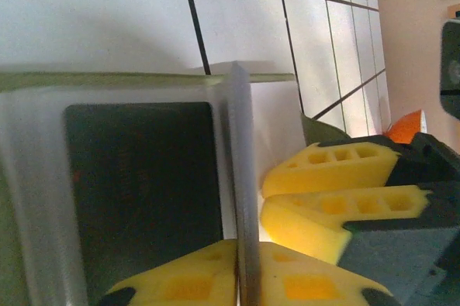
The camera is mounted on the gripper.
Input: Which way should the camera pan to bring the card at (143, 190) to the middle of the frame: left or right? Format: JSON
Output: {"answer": "left"}
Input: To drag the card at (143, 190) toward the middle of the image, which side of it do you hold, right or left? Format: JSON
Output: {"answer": "right"}
